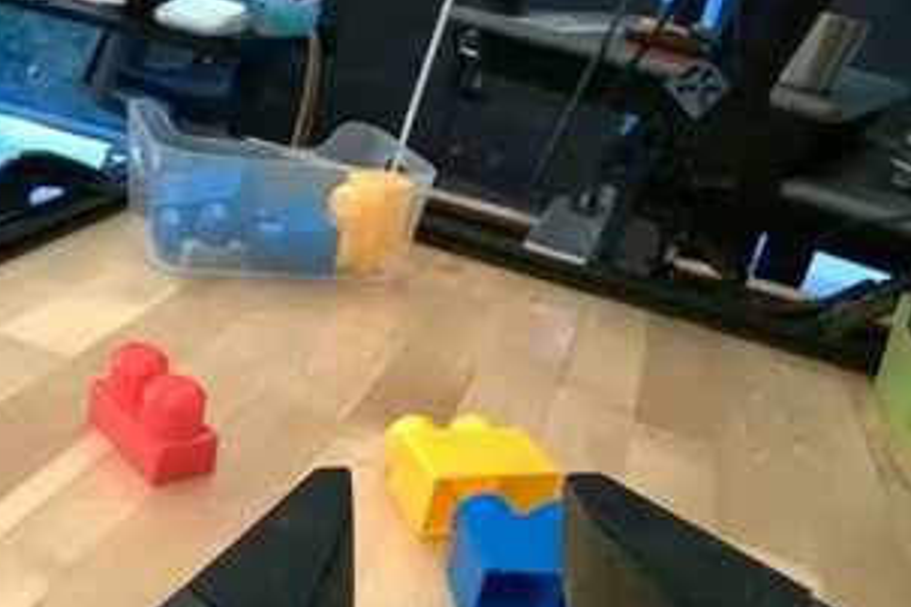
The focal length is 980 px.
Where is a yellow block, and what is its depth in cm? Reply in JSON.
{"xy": [479, 458], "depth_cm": 42.1}
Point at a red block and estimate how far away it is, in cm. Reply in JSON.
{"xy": [145, 401], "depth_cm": 41.9}
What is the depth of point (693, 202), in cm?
74.1
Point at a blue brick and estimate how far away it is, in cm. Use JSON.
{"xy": [506, 548], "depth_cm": 36.7}
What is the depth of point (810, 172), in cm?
100.1
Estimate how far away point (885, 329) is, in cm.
70.5
